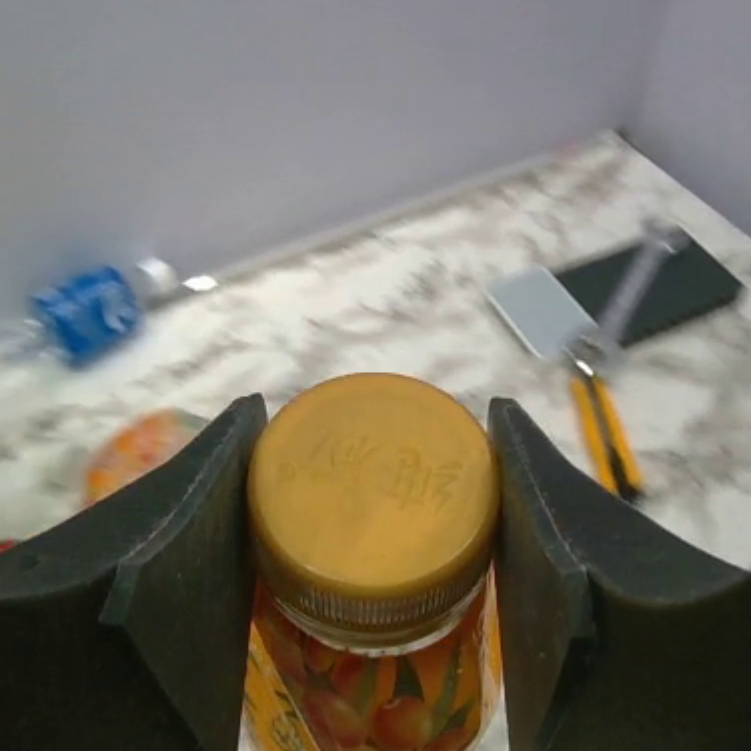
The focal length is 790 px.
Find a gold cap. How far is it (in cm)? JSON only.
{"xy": [375, 473], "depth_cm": 11.8}
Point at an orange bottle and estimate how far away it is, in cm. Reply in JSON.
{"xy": [371, 687], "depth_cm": 12.2}
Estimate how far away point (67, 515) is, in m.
0.575
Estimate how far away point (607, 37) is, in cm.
84.8
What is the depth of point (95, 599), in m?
0.065
